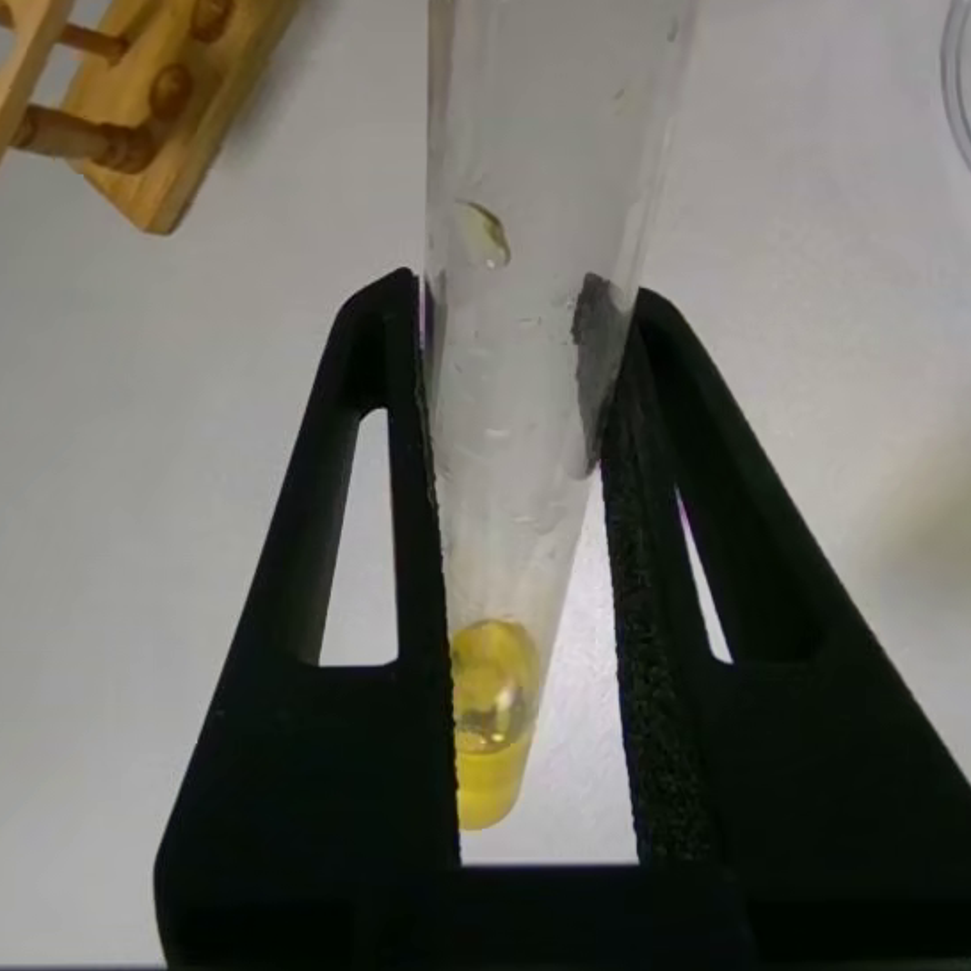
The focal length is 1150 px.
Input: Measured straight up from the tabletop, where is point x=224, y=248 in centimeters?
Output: ~0.0cm.
